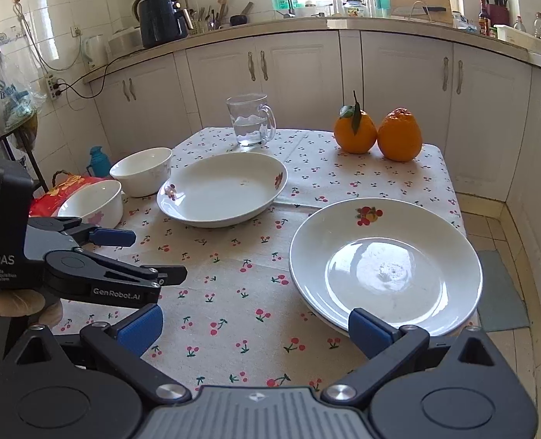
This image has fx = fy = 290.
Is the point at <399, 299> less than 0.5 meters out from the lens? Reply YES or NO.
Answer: YES.
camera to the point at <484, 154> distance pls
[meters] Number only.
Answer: 0.988
